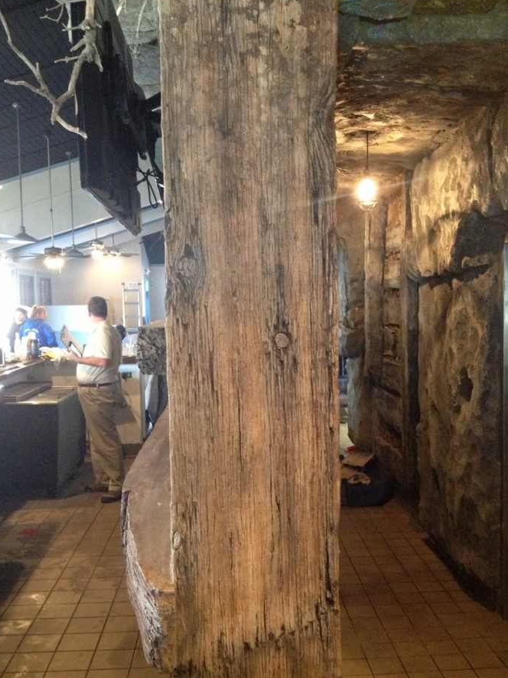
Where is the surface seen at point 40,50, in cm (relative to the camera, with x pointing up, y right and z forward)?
(266, -197, 582)

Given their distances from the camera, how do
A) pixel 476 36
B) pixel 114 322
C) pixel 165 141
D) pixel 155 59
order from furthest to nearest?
pixel 114 322
pixel 155 59
pixel 476 36
pixel 165 141

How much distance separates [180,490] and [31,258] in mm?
13261

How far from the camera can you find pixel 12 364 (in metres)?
7.56

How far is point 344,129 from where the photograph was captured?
3551 mm

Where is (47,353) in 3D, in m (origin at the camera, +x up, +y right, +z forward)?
(-0.18, -2.56, 7.80)

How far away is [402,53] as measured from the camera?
229cm

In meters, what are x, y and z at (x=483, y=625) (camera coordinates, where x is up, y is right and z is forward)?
(-1.63, 1.31, 3.51)

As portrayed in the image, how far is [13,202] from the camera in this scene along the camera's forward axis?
10731mm

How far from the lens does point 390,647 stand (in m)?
3.35

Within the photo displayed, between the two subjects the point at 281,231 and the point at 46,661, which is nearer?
the point at 281,231

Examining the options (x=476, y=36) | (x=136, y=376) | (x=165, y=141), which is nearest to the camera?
(x=165, y=141)

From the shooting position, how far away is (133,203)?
4.30 metres

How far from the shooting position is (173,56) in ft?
4.49

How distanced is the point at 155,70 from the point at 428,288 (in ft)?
8.44

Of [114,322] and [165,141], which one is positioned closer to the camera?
[165,141]

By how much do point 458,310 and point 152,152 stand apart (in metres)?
2.22

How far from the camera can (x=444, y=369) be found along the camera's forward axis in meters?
4.19

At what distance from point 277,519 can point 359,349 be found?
17.7 ft

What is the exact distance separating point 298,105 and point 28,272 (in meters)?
13.6

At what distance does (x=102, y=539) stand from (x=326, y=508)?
156 inches

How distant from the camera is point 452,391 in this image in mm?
4002

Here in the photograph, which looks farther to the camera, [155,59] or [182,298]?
[155,59]
